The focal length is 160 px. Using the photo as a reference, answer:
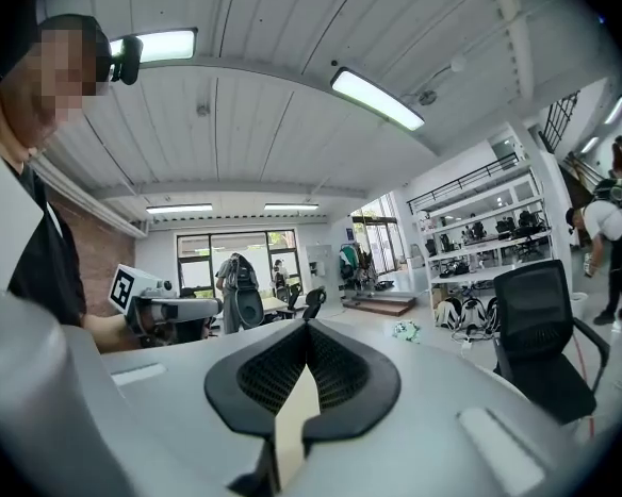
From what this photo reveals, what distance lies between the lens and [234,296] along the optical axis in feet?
5.35

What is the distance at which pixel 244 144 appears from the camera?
5.624 feet

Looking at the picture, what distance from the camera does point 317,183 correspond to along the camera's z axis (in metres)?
3.13

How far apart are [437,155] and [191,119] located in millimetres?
3609

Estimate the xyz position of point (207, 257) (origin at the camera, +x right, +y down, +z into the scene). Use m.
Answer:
(-2.889, 0.257, 3.981)

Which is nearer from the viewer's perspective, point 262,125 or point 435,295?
point 262,125

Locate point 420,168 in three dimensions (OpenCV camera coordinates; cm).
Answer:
(214.6, -153.6, 259.3)

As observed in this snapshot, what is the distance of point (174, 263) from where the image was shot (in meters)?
3.42

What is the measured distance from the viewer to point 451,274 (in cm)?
209.7

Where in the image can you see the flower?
(406, 333)

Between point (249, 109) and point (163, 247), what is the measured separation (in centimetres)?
413.9

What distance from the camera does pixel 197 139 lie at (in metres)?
1.41

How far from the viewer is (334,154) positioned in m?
2.27

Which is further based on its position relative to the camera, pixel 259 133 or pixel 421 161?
pixel 421 161

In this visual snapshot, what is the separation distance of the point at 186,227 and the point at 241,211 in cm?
155.6

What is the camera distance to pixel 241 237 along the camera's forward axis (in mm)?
4494

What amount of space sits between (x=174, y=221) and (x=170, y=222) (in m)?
0.09

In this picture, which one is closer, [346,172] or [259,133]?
[259,133]
